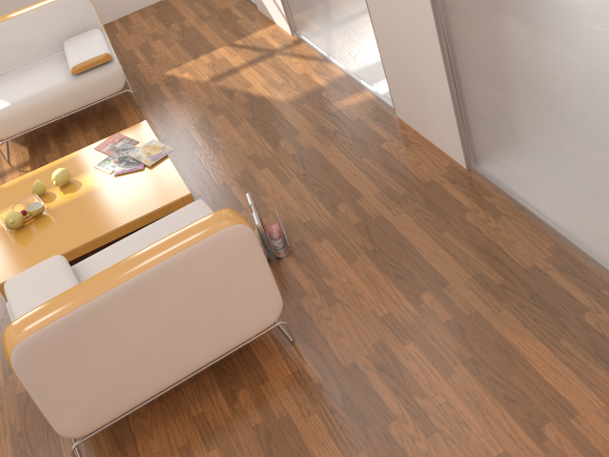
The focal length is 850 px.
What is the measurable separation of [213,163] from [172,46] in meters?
1.90

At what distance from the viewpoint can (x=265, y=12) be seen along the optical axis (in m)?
6.12

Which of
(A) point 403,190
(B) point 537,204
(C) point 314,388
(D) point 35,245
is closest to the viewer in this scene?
(C) point 314,388

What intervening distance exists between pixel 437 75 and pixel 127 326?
176cm

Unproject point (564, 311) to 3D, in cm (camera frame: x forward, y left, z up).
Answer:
(304, -94, -30)

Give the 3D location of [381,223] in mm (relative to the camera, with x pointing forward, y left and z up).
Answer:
(3767, -345, 22)

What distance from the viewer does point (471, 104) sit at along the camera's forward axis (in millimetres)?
3568

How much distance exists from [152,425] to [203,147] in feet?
6.57

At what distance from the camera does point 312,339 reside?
3.32 metres

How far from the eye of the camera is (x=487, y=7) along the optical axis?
9.96 ft

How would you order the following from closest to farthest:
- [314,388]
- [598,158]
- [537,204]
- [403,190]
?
[598,158] → [314,388] → [537,204] → [403,190]

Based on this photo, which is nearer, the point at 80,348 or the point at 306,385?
the point at 80,348

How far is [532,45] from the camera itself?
2870 millimetres

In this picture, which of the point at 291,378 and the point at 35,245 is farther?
the point at 35,245

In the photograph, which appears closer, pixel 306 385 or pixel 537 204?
pixel 306 385

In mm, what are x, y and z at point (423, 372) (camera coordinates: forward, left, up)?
(3014, -424, -510)

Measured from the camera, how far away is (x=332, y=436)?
2910mm

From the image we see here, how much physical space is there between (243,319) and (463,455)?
918 millimetres

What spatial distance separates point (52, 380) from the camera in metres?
2.85

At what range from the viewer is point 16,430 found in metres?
3.40

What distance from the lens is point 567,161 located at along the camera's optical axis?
119 inches

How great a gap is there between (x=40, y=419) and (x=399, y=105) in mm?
2279

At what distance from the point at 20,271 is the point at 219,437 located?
1521 mm
